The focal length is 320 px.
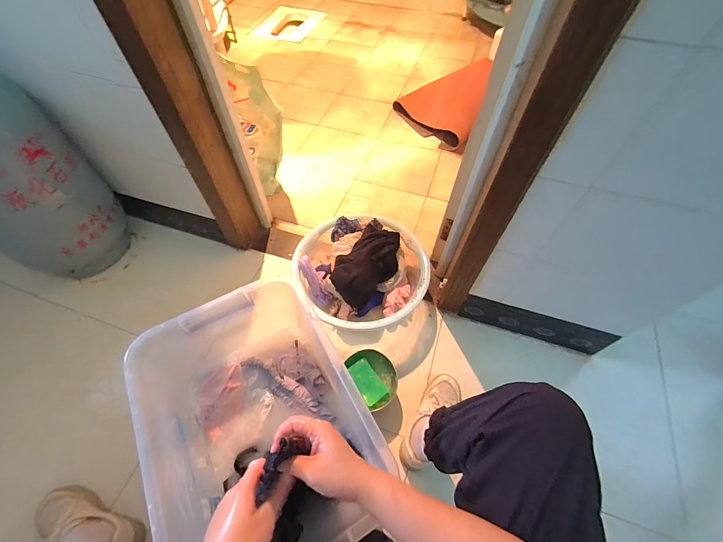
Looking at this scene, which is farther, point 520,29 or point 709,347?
point 709,347

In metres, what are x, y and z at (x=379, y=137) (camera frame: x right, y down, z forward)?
(0.083, -0.609, 1.471)

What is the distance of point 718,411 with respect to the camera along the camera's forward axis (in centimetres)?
76.4

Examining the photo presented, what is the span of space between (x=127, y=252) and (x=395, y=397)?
977 millimetres

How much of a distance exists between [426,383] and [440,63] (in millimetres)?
1703

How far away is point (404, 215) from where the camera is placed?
1175 mm

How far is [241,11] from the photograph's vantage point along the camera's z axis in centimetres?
216.2

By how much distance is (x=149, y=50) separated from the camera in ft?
1.922

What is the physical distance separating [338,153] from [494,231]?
2.732 ft

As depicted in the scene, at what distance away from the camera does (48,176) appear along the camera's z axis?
0.766 meters

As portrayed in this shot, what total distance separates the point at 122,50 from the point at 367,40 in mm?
1797

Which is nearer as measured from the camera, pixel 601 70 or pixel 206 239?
pixel 601 70

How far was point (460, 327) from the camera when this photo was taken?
3.175ft

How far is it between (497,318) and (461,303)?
0.345ft

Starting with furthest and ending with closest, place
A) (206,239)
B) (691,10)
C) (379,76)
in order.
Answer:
(379,76) → (206,239) → (691,10)

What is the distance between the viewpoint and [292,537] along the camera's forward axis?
58.5cm

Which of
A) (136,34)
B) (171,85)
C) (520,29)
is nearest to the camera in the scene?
(520,29)

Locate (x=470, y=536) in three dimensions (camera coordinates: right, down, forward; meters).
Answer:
(0.111, 0.270, 0.330)

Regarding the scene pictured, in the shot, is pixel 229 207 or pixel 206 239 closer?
pixel 229 207

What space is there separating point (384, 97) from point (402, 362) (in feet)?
4.431

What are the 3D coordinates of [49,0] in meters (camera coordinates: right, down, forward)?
(-0.554, -0.481, 0.574)

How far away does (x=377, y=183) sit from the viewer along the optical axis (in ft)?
4.335

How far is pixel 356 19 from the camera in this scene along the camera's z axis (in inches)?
82.34
